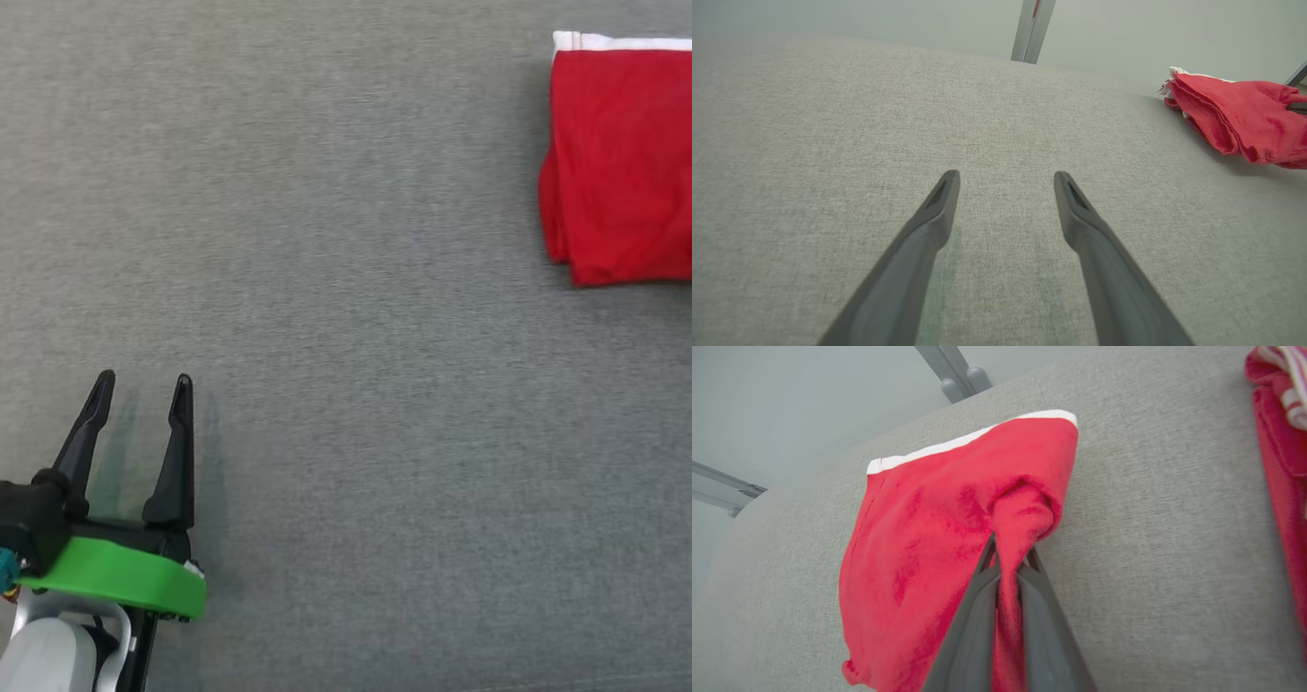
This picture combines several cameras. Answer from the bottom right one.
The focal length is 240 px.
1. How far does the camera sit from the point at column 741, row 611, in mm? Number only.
274
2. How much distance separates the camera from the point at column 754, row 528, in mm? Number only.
348
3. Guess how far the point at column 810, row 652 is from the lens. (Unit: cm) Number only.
19.9
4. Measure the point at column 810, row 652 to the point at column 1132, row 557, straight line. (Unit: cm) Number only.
26.4
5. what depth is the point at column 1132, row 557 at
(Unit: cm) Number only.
13.0
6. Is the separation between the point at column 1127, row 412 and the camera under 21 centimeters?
Yes
